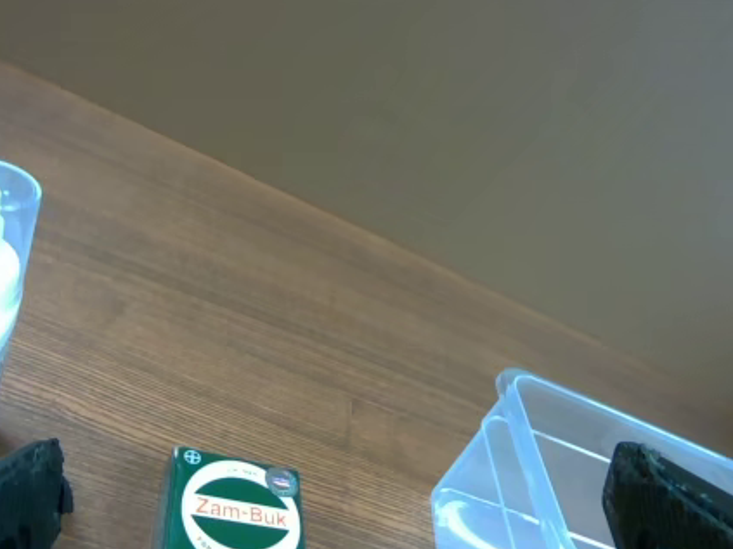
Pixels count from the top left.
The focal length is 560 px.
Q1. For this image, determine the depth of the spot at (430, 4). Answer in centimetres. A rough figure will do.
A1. 51 cm.

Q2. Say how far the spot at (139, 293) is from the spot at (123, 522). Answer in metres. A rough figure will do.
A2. 0.16 m.

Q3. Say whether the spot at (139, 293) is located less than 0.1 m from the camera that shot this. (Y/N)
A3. N.

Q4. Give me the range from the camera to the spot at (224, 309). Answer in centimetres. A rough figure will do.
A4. 40 cm.

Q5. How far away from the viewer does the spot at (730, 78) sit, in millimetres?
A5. 542 mm.

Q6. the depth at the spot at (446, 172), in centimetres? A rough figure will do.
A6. 59 cm.

